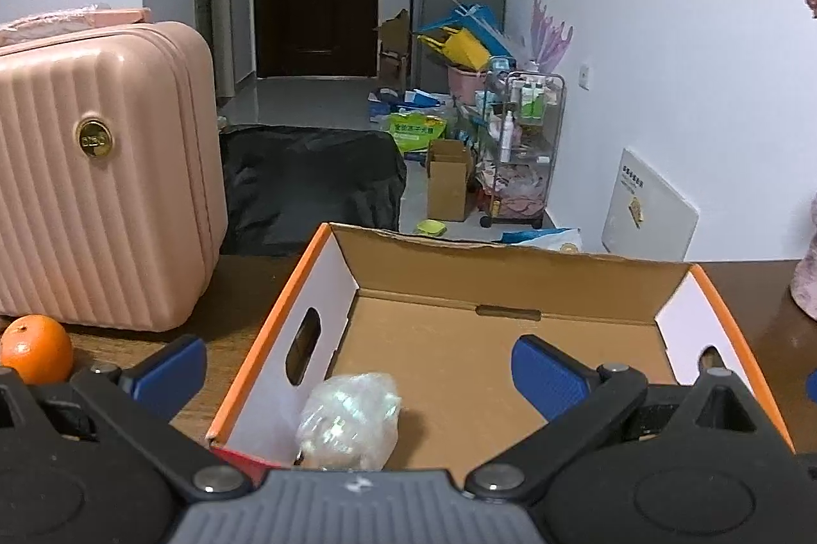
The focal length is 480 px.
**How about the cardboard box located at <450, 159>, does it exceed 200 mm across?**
No

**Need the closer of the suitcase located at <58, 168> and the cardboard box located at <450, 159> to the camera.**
The suitcase

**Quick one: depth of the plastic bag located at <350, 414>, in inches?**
9.6 in

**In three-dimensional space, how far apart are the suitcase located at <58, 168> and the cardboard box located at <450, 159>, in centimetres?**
185.4 cm

